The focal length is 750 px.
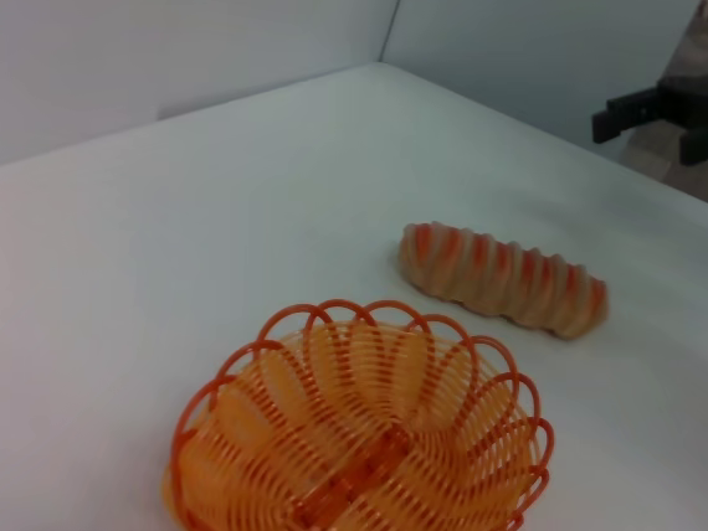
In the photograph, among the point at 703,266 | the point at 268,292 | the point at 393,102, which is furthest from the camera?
the point at 393,102

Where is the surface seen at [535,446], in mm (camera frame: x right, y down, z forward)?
(78, 78, 326)

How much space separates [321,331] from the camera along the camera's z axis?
13.73 inches

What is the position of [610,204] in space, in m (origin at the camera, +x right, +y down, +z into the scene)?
(0.241, -0.058, 0.715)

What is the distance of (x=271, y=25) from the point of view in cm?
66.4

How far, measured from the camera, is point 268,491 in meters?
0.301

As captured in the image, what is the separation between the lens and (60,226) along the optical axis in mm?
438

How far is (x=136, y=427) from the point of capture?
0.327 meters

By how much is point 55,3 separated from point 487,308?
1.039 feet

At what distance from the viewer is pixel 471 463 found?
34.3cm

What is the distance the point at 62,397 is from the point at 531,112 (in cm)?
72.1

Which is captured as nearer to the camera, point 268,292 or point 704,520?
point 704,520

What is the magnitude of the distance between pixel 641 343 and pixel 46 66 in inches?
16.52

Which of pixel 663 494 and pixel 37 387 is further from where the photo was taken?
pixel 663 494

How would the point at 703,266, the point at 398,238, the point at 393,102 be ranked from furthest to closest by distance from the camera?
the point at 393,102
the point at 703,266
the point at 398,238

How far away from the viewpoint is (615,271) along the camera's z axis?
1.942 ft

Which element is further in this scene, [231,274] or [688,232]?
[688,232]

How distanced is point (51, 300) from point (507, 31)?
2.175ft

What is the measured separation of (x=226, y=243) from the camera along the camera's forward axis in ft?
1.544

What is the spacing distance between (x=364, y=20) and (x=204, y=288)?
0.494 m

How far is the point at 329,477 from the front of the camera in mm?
317

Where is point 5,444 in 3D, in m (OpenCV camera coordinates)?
(-0.137, 0.071, 0.302)

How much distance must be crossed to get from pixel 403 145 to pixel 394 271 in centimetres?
22.9
